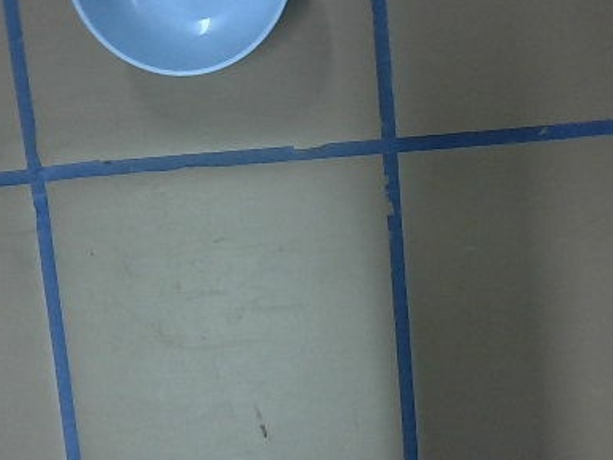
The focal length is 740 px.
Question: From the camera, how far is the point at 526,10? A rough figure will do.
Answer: Roughly 48 cm

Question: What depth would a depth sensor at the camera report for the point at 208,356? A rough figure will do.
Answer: Roughly 52 cm

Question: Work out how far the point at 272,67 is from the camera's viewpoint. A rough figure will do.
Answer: Roughly 49 cm

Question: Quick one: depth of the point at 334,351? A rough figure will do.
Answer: Roughly 51 cm

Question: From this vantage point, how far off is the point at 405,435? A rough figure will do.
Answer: Roughly 52 cm

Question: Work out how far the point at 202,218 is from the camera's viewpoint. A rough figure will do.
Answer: Roughly 51 cm

